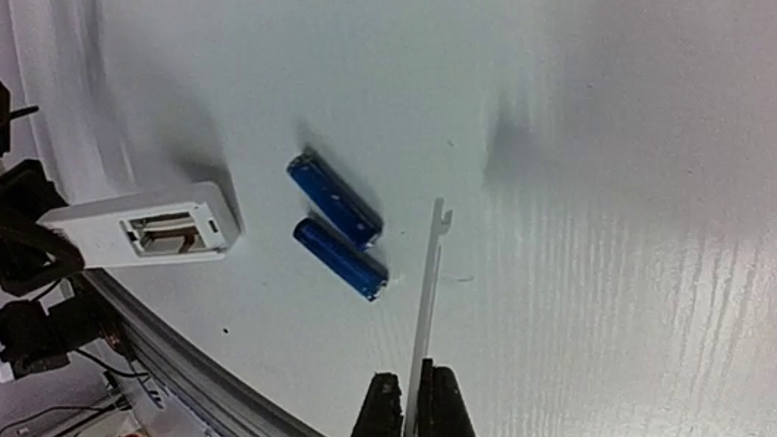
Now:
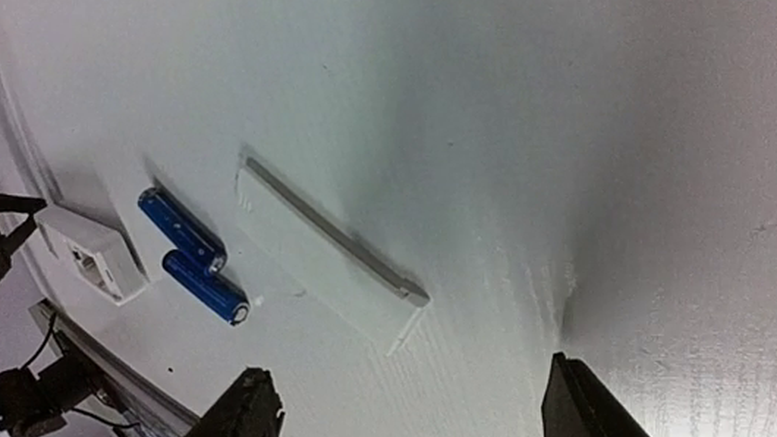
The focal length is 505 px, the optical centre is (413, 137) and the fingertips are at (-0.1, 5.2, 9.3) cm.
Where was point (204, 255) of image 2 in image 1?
[363, 231]
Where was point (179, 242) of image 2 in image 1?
[333, 214]
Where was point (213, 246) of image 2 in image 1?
[372, 222]
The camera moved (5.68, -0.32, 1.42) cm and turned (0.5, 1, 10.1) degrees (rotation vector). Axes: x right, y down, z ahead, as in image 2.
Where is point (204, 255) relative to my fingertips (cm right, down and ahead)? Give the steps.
Same point in image 1: (363, 231)
Lens distortion: too large to triangulate
Estimated depth ~ 16.1 cm
Right of the camera ~ -7.2 cm
Down from the camera ~ 4.1 cm
Offset = (right, down, depth) - fingertips = (-7.2, 4.1, 16.1) - (-0.1, 5.2, 9.3) = (-7.1, -1.1, 6.8) cm
Between the fingers? no
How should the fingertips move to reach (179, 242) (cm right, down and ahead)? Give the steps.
Same point in image 1: (333, 214)
Lens distortion: too large to triangulate
Estimated depth ~ 16.4 cm
Right of the camera ~ -8.3 cm
Down from the camera ~ 3.7 cm
Offset = (right, down, depth) - fingertips = (-8.3, 3.7, 16.4) - (-0.1, 5.2, 9.3) = (-8.2, -1.5, 7.1) cm
Between the fingers? no
